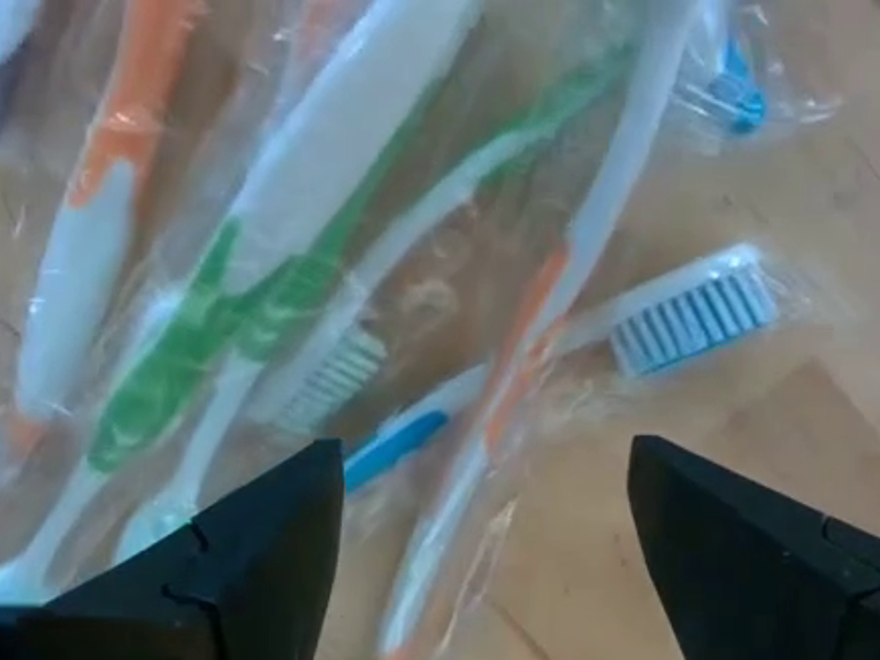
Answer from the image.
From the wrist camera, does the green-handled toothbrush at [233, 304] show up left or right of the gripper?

left

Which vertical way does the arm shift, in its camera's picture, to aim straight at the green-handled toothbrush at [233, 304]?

up

